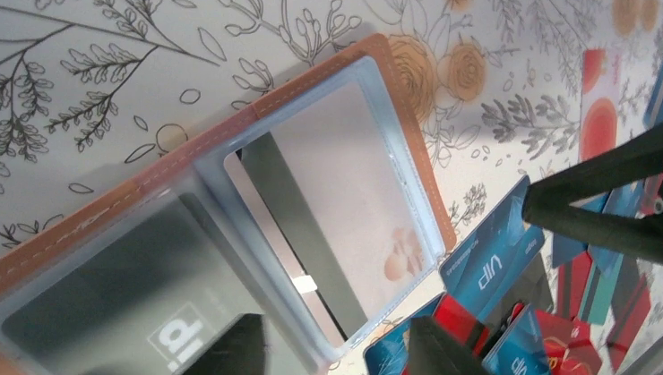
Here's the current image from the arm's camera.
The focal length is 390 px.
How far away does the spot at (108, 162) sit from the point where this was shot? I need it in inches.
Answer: around 4.2 inches
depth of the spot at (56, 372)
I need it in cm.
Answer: around 9.6 centimetres
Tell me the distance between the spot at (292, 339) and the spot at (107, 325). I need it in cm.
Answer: around 5.9 centimetres
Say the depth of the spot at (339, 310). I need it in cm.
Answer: around 14.4 centimetres
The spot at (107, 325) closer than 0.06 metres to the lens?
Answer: no
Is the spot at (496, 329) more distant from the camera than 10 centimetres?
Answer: yes
